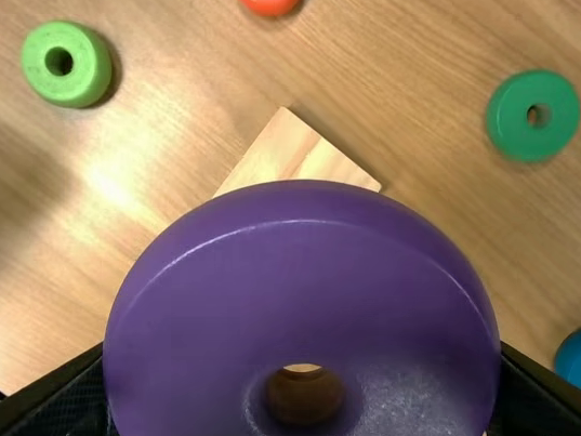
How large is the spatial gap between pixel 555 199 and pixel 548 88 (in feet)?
0.26

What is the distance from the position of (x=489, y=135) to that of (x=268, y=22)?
16.3cm

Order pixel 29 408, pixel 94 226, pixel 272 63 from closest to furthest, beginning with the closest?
pixel 29 408, pixel 272 63, pixel 94 226

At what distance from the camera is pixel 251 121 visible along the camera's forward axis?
28.4 cm

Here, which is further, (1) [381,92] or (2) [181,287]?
(1) [381,92]

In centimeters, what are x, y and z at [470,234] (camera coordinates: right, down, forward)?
(12.8, 1.2, 29.4)

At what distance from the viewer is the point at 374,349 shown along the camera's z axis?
72 mm

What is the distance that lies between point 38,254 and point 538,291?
1.192ft

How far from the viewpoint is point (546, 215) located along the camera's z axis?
29.0cm

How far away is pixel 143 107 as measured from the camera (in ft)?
0.93

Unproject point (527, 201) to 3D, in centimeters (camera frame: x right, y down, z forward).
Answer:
(16.7, -1.1, 28.8)

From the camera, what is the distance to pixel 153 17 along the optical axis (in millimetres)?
273

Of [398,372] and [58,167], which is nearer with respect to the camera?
[398,372]

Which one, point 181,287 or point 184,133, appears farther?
point 184,133

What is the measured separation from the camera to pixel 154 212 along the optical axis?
11.70 inches

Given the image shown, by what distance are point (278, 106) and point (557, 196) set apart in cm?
20.5

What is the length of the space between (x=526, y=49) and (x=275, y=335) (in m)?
0.29

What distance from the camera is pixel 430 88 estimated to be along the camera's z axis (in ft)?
0.91

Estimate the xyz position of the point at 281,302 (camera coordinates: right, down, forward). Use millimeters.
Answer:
(-1, 14, 69)

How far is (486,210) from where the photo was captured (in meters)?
0.29

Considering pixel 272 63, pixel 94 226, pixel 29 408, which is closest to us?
pixel 29 408

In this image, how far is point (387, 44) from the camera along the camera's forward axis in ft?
0.89

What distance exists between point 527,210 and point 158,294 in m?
0.29
